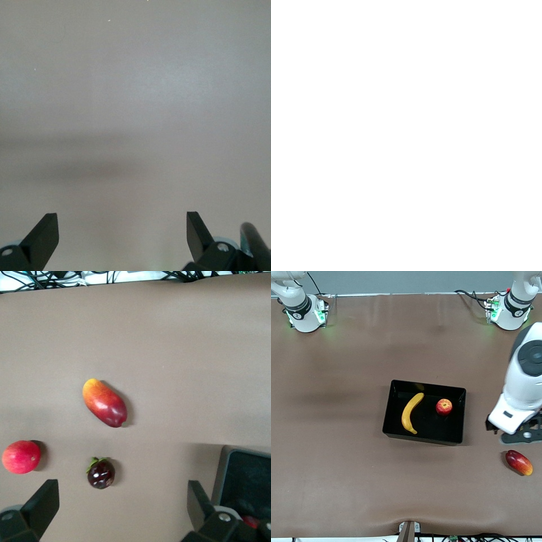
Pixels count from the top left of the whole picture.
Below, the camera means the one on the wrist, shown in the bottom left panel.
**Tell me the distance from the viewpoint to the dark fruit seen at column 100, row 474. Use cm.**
Roughly 45.3 cm.

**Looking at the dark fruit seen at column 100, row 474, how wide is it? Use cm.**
Maybe 6.0 cm.

